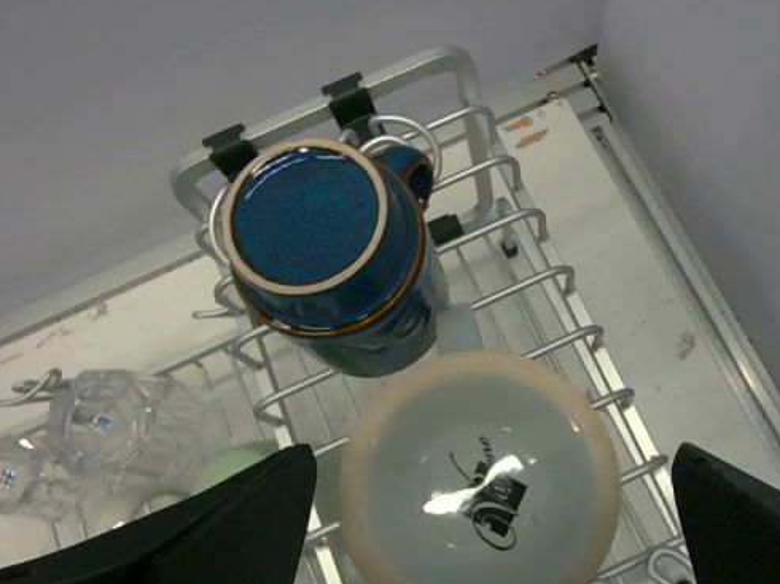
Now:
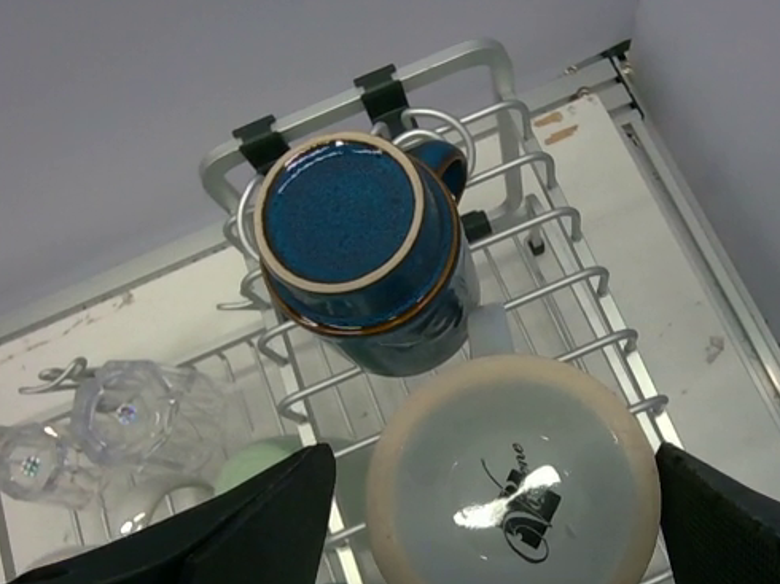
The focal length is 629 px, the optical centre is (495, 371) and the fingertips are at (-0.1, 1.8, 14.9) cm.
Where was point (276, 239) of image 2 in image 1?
[244, 244]
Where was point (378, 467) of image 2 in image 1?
[349, 461]
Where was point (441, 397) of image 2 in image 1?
[409, 392]
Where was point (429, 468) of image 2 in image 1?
[398, 462]
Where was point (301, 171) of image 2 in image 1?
[268, 177]
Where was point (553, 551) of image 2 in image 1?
[520, 538]
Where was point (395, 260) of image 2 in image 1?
[361, 261]
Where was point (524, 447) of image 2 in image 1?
[490, 440]
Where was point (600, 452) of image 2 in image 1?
[562, 442]
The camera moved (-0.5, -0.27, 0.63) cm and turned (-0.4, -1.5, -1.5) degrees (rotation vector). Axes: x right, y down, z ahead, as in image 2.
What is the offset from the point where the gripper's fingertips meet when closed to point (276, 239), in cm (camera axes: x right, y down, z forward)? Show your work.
Match in image 1: (244, 244)
Lens distortion: small
Without the rotation = (244, 244) rotated by (0.4, 1.5, 1.5) degrees = (266, 234)
Parallax in x = 266 - 276 = -10 px
Pixels from centre = 266 - 495 = -229 px
Depth = (focal length × move right - pixels from centre × move ahead) / parallax = (629 × (-0.5) - (-229) × 0.63) / (-10) = (-314.5 - (-144.27)) / (-10) = -170.23 / (-10) = 17.0 cm
Right of the camera = (x - centre x) × depth / focal length = (276 - 495) × 17.0 / 629 = -5.9 cm
Down from the camera = (y - centre y) × depth / focal length = (239 - 371) × 17.0 / 629 = -3.6 cm
From the fingertips = (right, down, depth) - fingertips = (-5.9, -3.6, 17.0) - (-0.1, 1.8, 14.9) = (-5.8, -5.4, 2.1) cm
Between the fingers? no
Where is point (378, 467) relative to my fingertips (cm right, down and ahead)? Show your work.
Match in image 1: (349, 461)
Lens distortion: small
Without the rotation = (349, 461) rotated by (0.4, 1.5, 1.5) degrees = (364, 452)
Parallax in y = 452 - 467 = -15 px
Pixels from centre = 452 - 371 = 81 px
Depth = (focal length × move down - pixels from centre × move ahead) / parallax = (629 × (-0.27) - 81 × 0.63) / (-15) = (-169.83 - 51.03) / (-15) = -220.86 / (-15) = 14.7 cm
Right of the camera = (x - centre x) × depth / focal length = (378 - 495) × 14.7 / 629 = -2.7 cm
Down from the camera = (y - centre y) × depth / focal length = (467 - 371) × 14.7 / 629 = 2.2 cm
From the fingertips = (right, down, depth) - fingertips = (-2.7, 2.2, 14.7) - (-0.1, 1.8, 14.9) = (-2.6, 0.4, -0.2) cm
Between the fingers? maybe
